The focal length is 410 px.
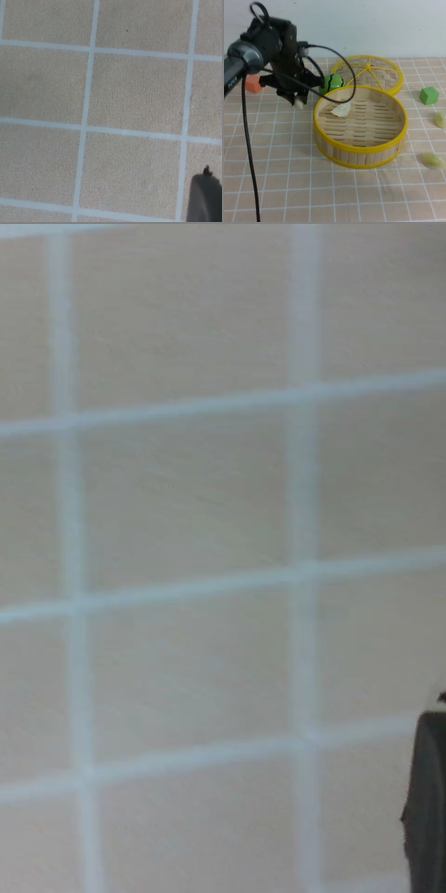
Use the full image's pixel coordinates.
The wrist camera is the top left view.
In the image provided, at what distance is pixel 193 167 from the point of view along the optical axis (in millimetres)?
197

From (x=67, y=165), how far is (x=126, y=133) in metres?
0.033

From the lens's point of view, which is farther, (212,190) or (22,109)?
(22,109)

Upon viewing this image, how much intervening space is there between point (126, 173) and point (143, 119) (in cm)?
2.7

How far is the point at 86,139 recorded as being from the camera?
198 millimetres

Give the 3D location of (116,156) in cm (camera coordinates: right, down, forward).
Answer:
(0.3, 2.2, 19.7)

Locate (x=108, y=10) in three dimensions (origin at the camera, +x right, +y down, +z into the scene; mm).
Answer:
(-1, -50, 205)

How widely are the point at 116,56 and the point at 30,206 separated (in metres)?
0.085

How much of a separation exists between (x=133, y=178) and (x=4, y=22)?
101 millimetres

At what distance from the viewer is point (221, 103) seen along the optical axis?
0.200 m

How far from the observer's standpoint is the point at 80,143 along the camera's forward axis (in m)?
0.197

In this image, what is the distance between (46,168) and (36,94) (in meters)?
0.037

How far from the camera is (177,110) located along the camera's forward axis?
0.200m

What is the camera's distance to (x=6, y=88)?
200 millimetres

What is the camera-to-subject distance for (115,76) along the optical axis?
20.1cm

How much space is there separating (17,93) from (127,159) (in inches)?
2.48

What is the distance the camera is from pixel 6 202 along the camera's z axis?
194mm

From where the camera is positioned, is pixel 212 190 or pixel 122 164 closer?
pixel 212 190

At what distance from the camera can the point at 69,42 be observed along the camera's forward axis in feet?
0.665

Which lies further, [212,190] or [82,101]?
[82,101]

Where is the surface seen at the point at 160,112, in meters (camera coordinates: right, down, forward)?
(0.023, 0.001, 0.199)
